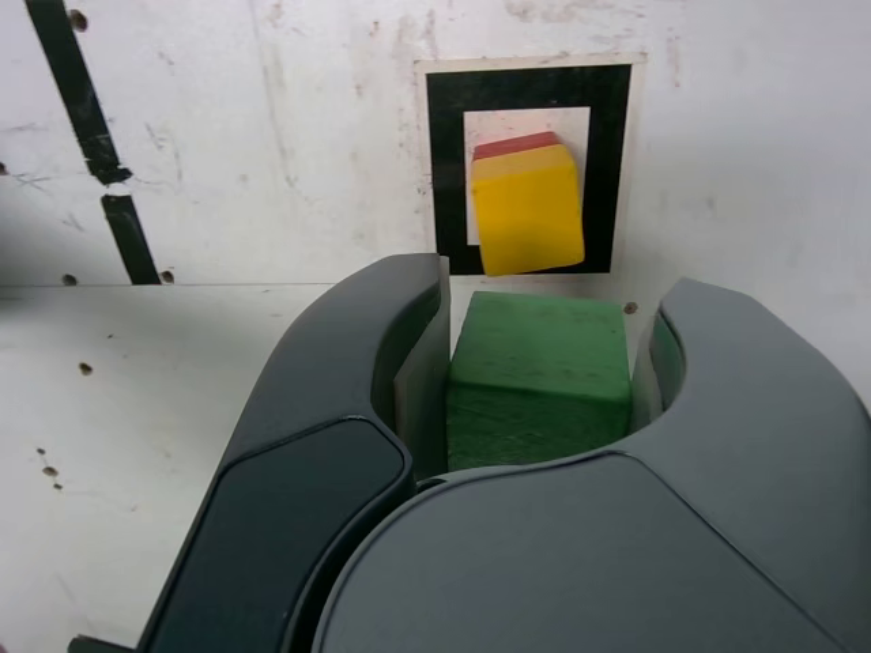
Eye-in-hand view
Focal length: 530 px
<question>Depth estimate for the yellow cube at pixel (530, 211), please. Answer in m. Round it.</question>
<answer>0.23 metres.</answer>
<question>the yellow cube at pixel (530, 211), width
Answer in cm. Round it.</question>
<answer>4 centimetres.</answer>
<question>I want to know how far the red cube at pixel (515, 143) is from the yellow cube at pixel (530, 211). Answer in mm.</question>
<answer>48 millimetres.</answer>
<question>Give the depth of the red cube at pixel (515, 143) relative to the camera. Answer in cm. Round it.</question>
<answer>26 centimetres.</answer>
